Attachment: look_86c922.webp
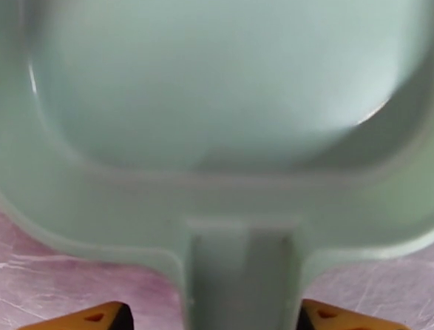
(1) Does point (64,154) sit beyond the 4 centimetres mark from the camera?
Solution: yes
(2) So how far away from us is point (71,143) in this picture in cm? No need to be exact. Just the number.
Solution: 9
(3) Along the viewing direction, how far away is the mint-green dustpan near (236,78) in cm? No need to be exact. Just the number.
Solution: 8
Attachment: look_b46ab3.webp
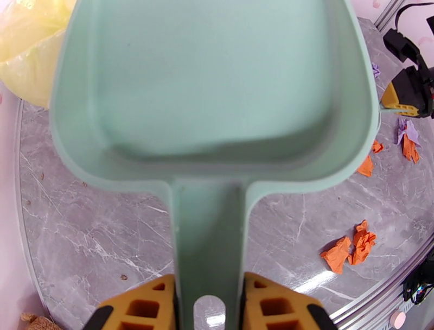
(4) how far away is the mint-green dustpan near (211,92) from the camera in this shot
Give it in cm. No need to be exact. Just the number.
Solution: 10
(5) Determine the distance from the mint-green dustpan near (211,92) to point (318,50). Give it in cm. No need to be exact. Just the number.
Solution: 6
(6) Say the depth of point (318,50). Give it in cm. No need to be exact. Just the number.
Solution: 9
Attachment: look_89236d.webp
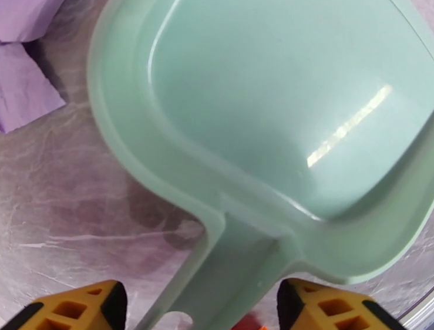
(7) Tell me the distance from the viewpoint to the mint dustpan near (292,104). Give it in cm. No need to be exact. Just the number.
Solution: 9
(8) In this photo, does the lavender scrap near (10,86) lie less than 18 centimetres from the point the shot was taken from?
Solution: yes
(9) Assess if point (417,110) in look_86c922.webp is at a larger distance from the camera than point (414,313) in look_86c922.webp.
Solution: no
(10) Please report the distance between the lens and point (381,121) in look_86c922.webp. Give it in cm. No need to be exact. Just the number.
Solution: 8
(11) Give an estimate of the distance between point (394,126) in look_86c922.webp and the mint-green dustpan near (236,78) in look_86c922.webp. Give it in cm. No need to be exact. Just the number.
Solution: 5
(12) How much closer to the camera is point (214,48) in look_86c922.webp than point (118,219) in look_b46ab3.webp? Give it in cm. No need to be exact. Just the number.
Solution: 26
